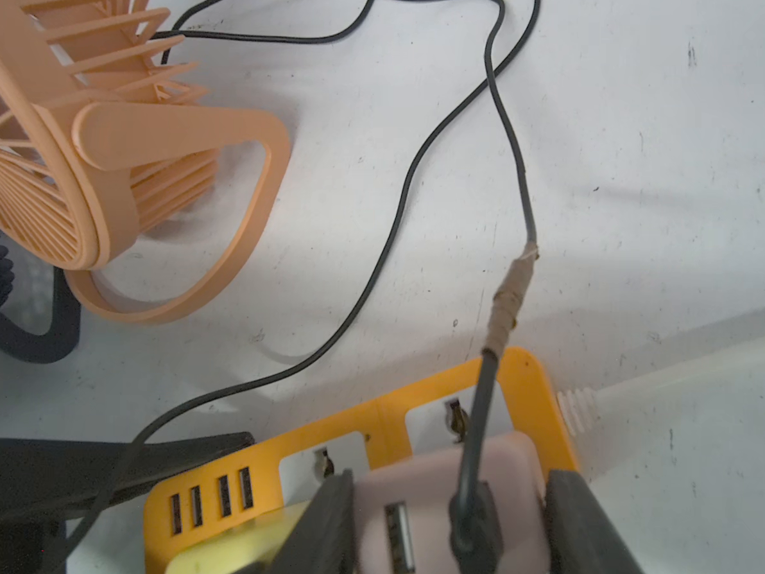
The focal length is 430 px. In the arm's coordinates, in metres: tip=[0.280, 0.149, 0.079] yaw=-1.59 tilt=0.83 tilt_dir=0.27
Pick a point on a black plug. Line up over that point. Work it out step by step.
Black plug: at (475, 535)
Spot straight below the gripper: (439, 489)
Error right in the picture ≈ 0.010 m
Error up in the picture ≈ -0.004 m
Picture right, in the arm's axes = (cos(yaw), sin(yaw)) = (cos(-1.59), sin(-1.59)) = (-0.019, -1.000)
Picture up, in the arm's axes = (-sin(yaw), cos(yaw)) = (1.000, -0.019)
Move = error right × picture right + error up × picture up = 0.010 × (-0.019, -1.000) + (-0.004) × (1.000, -0.019) = (-0.004, -0.010) m
Goal = tip + move = (0.280, 0.149) + (-0.004, -0.010) = (0.276, 0.139) m
Length of the move = √((-0.004)² + (-0.010)²) = 0.011 m
Lined up already (within 0.02 m)? 0.011 < 0.02, so yes
